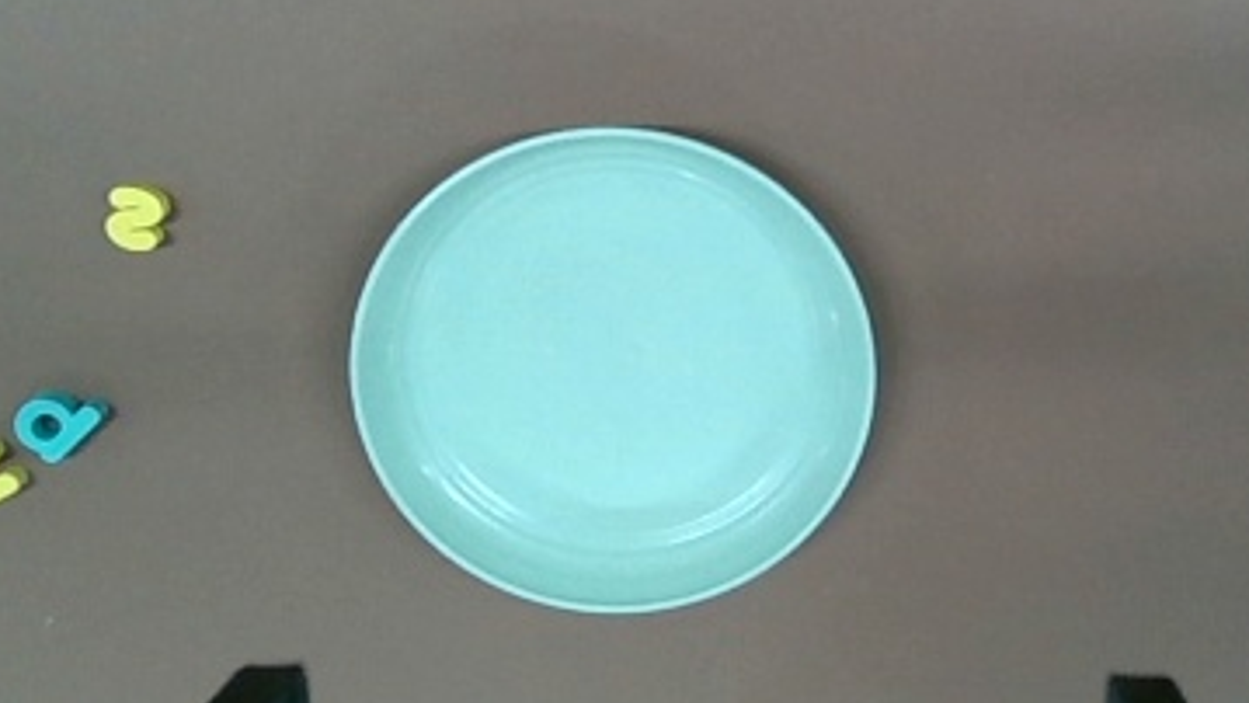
Depth reading at the blue plate near x=610, y=339? Answer: 0.529m
Before I do anything, I need to know how wide the blue plate near x=610, y=339 is. Answer: 0.197m
